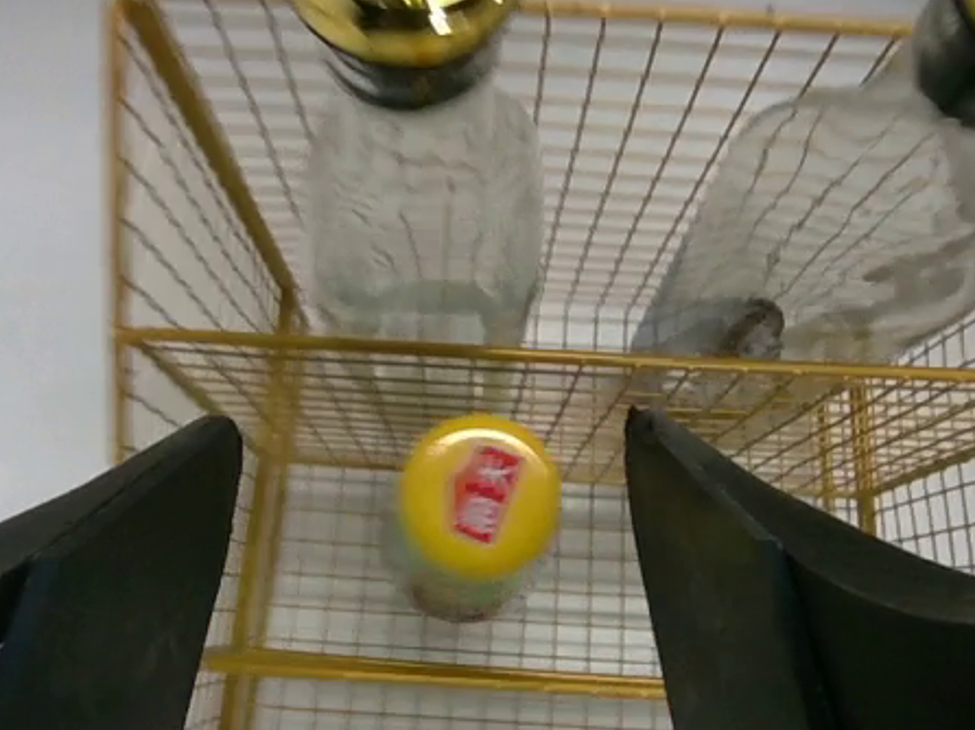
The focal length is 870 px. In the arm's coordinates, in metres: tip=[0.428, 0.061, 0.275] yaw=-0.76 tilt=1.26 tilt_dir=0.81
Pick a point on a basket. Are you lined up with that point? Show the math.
Basket: at (348, 713)
Where the gripper would land if lowered vertically: (436, 460)
Gap right in the picture: about -0.047 m
Gap up in the picture: about -0.055 m
Picture right, in the arm's axes = (cos(yaw), sin(yaw)) = (cos(-0.76), sin(-0.76)) = (0.725, -0.689)
Picture up, in the arm's axes = (-sin(yaw), cos(yaw)) = (0.689, 0.725)
Move = gap right * picture right + gap up * picture up = -0.047 * (0.725, -0.689) + (-0.055) * (0.689, 0.725) = (-0.072, -0.007) m
Goal = tip + move = (0.428, 0.061) + (-0.072, -0.007) = (0.356, 0.054) m
Distance to move = sqrt((-0.072)^2 + (-0.007)^2) = 0.072 m
Lined up (within 0.02 m)? 0.072 >= 0.02, so no
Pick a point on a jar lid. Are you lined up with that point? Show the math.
Jar lid: at (479, 484)
Where the gripper would land if lowered vertically: (436, 460)
Gap right in the picture: about 0.008 m
Gap up in the picture: about -0.004 m
Picture right, in the arm's axes = (cos(yaw), sin(yaw)) = (cos(-0.76), sin(-0.76)) = (0.725, -0.689)
Picture up, in the arm's axes = (-sin(yaw), cos(yaw)) = (0.689, 0.725)
Move = gap right * picture right + gap up * picture up = 0.008 * (0.725, -0.689) + (-0.004) * (0.689, 0.725) = (0.003, -0.008) m
Goal = tip + move = (0.428, 0.061) + (0.003, -0.008) = (0.431, 0.053) m
Distance to move = sqrt(0.003^2 + (-0.008)^2) = 0.009 m
Lined up (within 0.02 m)? 0.009 < 0.02, so yes
